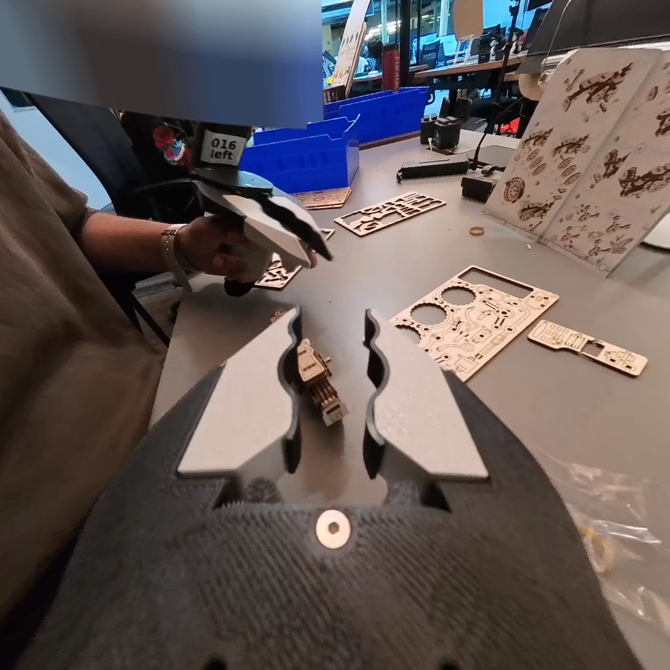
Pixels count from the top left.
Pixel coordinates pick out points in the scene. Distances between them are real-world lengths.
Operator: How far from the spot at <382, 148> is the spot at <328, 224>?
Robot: About 51.6 centimeters
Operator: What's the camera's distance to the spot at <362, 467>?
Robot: About 17.9 centimeters
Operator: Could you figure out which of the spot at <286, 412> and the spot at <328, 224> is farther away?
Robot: The spot at <328, 224>
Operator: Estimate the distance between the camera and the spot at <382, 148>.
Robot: About 81.8 centimeters
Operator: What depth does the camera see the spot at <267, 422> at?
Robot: About 7.4 centimeters
